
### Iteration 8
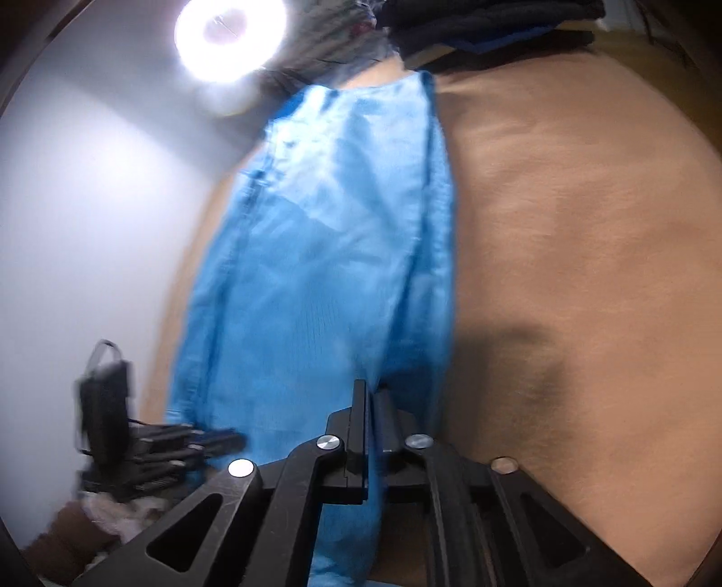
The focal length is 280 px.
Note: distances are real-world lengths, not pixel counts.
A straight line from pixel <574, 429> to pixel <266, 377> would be 24.4 cm long.
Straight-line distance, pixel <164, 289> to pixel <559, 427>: 76.4 cm.
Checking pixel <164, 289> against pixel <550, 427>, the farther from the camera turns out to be pixel <164, 289>.

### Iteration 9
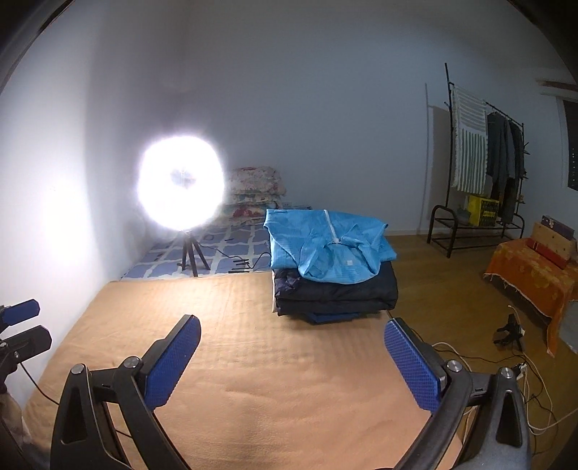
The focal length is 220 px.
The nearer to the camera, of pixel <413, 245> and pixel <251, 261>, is pixel <251, 261>.
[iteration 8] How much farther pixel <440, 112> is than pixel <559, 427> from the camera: 14.4 cm.
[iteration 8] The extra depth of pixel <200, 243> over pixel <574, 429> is 51.2 cm.
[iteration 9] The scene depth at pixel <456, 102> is 130.0 cm.
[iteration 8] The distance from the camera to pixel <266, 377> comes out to 24.6 cm.
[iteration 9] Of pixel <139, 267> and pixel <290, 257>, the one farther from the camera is pixel <139, 267>.
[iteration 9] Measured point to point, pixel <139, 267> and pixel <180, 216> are 39.2 cm apart.
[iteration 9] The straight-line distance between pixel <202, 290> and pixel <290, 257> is 37.9 cm.
